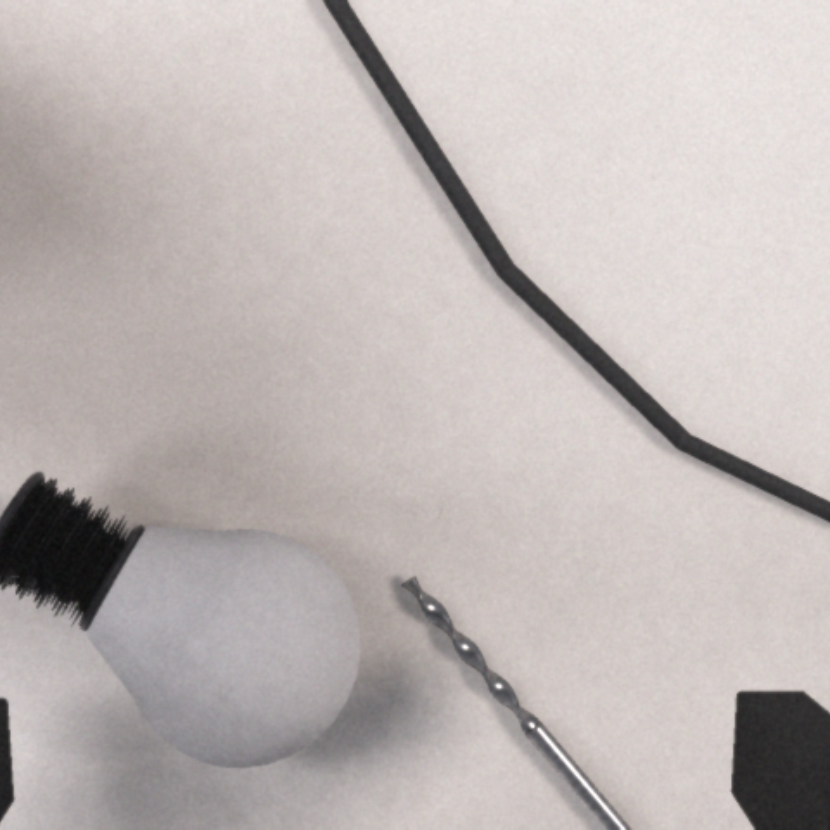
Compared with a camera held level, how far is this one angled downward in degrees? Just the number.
81
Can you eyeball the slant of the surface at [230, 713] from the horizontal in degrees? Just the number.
19
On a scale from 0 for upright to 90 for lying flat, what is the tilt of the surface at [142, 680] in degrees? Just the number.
42
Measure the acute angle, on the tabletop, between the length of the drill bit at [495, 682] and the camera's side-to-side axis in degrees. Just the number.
50
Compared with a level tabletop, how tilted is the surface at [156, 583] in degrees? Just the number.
32
